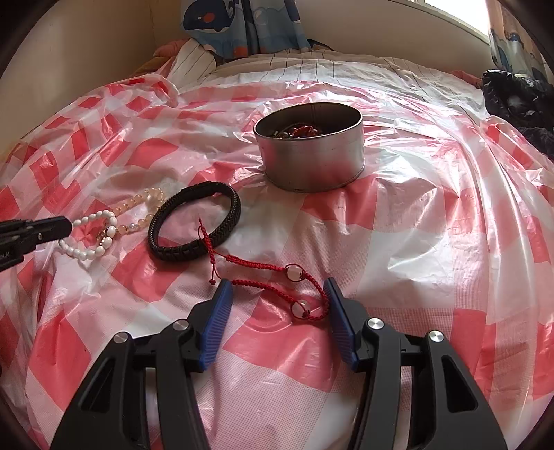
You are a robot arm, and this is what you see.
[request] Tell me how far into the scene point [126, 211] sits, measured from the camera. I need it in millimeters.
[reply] Roughly 166 mm from the viewpoint.
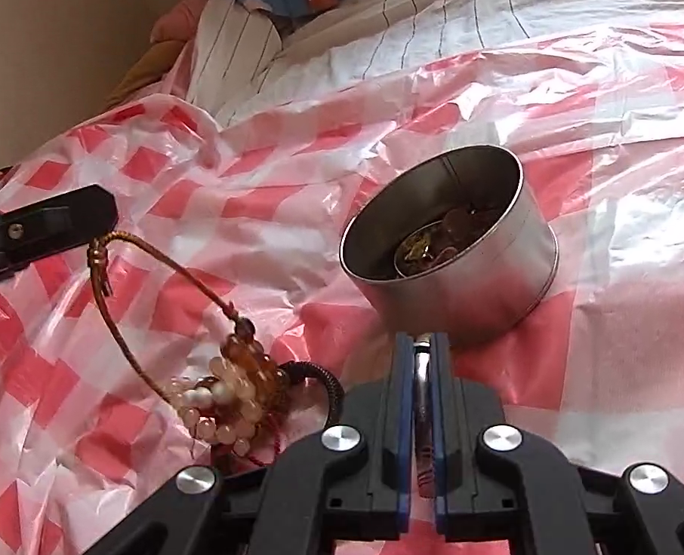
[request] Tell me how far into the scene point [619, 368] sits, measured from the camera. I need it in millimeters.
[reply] Roughly 147 mm from the viewpoint.
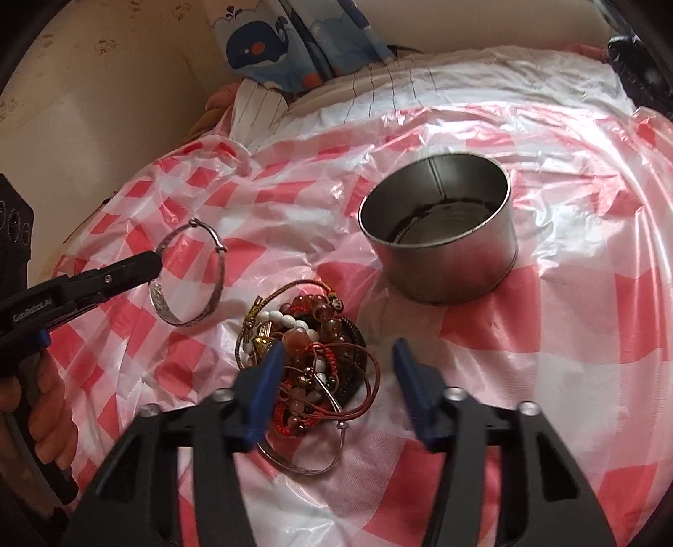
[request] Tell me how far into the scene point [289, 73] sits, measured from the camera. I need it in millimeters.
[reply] Roughly 655 mm from the viewpoint.
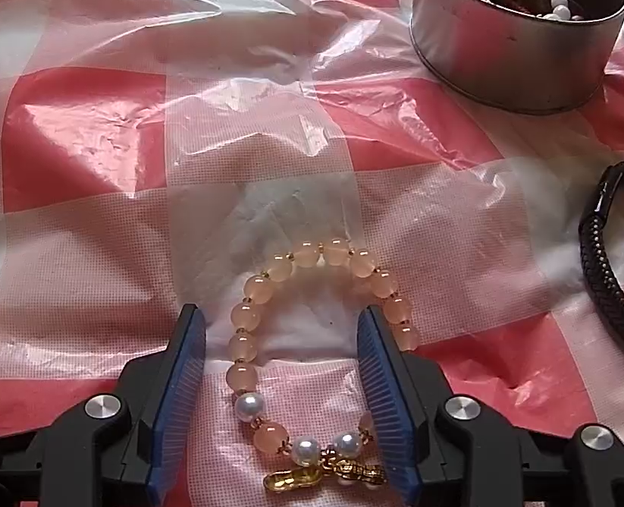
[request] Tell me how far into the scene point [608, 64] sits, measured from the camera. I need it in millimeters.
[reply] Roughly 175 mm from the viewpoint.
